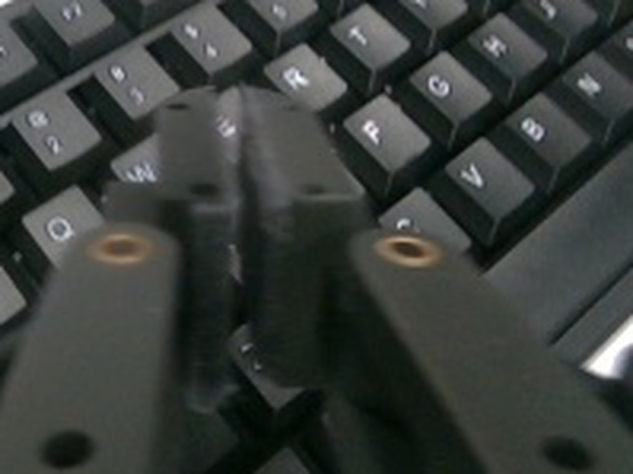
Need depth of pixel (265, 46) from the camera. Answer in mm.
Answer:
146
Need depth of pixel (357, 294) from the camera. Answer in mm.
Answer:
73
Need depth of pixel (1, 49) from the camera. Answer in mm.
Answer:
126
